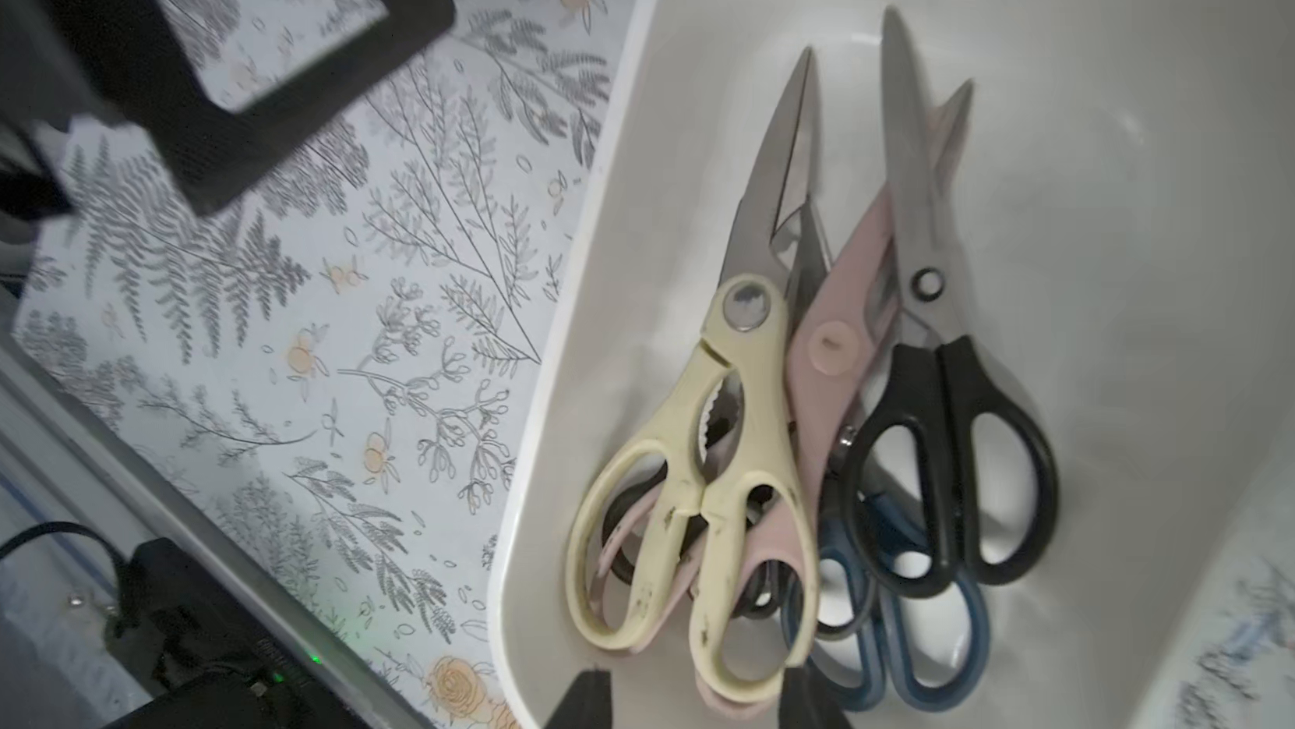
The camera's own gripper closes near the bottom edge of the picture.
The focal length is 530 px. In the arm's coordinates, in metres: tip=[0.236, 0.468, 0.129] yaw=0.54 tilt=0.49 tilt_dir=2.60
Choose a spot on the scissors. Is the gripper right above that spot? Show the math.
Scissors: at (938, 391)
Spot straight below the gripper: (755, 560)
Error right in the picture ≈ 0.055 m
Error up in the picture ≈ 0.051 m
Picture right, in the arm's axes = (cos(yaw), sin(yaw)) = (cos(0.54), sin(0.54)) = (0.858, 0.514)
Picture up, in the arm's axes = (-sin(yaw), cos(yaw)) = (-0.514, 0.858)
Move = error right * picture right + error up * picture up = 0.055 * (0.858, 0.514) + 0.051 * (-0.514, 0.858) = (0.021, 0.072) m
Target = tip + move = (0.236, 0.468) + (0.021, 0.072) = (0.257, 0.540) m
Length of the move = sqrt(0.021^2 + 0.072^2) = 0.075 m
Lined up (within 0.02 m)? 0.075 >= 0.02, so no
